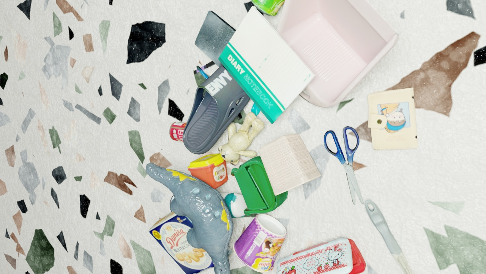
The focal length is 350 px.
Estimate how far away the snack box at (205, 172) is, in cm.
90.1
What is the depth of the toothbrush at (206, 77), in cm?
89.4
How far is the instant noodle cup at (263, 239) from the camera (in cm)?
83.2
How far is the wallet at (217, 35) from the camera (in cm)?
87.2
